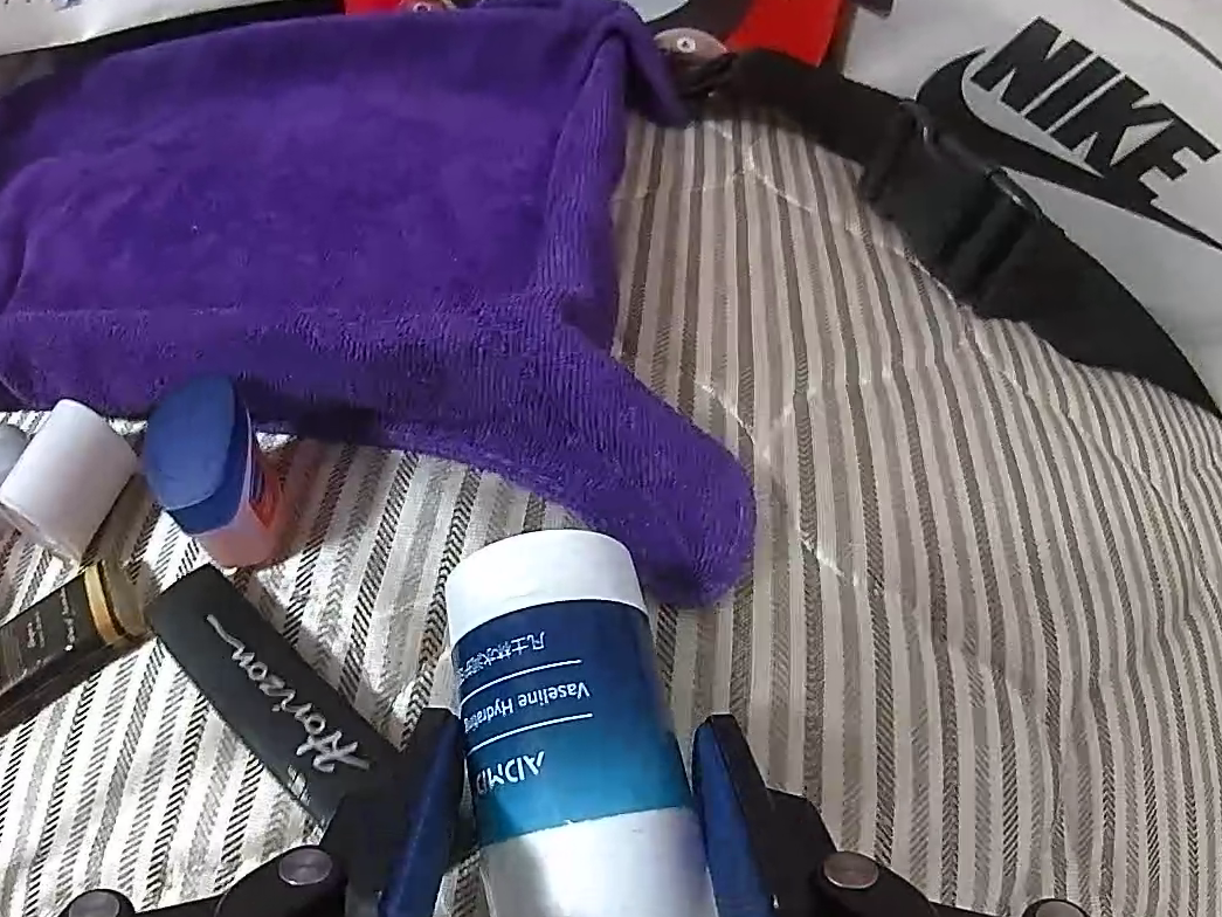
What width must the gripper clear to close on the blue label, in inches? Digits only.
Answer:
1.2
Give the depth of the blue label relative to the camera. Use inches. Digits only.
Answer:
4.0
